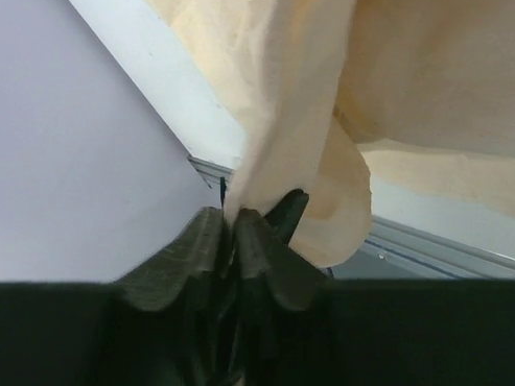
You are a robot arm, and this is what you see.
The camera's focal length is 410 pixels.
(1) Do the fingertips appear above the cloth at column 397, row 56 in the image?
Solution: No.
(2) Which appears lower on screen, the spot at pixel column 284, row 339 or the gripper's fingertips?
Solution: The spot at pixel column 284, row 339.
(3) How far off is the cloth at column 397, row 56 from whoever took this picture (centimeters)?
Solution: ~24.5 cm.
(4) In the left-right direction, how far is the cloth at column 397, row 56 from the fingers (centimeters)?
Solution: Right by 10.3 cm.
